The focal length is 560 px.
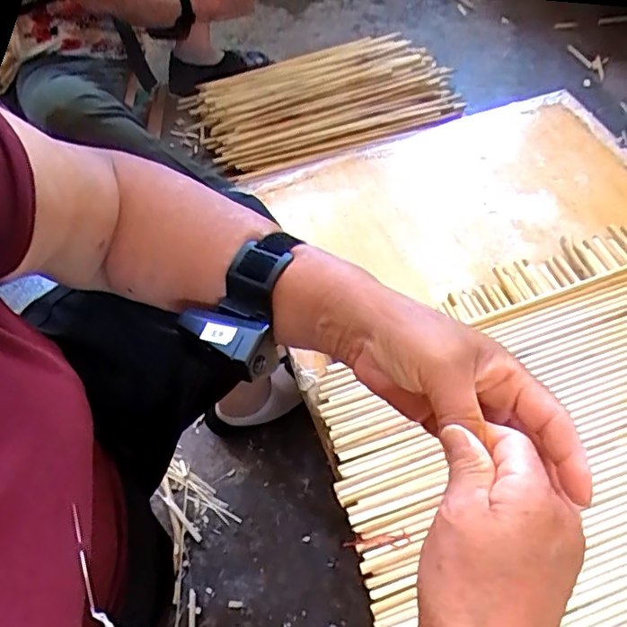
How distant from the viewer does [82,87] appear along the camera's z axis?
74.6 cm

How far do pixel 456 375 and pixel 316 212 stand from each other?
0.51m

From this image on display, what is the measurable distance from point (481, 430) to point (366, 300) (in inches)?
3.76

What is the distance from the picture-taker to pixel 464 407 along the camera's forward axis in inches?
11.18

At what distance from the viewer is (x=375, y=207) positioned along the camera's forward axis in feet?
2.43

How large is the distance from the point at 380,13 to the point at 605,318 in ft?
3.20

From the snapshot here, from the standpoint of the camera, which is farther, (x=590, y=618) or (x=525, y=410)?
(x=590, y=618)

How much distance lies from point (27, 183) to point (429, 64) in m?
1.08

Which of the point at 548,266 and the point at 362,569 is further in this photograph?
the point at 548,266

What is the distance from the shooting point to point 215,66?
117.1cm

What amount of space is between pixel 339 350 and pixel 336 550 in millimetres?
497

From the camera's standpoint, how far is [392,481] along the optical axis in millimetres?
534

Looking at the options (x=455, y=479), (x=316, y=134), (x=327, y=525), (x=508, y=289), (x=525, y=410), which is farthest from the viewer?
(x=316, y=134)

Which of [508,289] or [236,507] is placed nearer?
[508,289]

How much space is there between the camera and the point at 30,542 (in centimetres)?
27.3

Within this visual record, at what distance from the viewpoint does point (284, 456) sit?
0.82 metres

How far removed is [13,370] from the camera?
0.29 meters

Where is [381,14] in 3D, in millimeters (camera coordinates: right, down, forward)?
(151, -665, 1237)

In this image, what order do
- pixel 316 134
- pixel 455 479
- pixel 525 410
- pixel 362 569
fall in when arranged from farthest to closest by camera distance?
pixel 316 134 → pixel 362 569 → pixel 525 410 → pixel 455 479

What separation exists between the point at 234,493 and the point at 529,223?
0.54 m

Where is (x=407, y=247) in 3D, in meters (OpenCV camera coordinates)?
(0.120, -0.084, 0.709)

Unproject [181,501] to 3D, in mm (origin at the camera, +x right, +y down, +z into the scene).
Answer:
(-188, 267, 789)

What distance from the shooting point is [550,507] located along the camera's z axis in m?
0.24
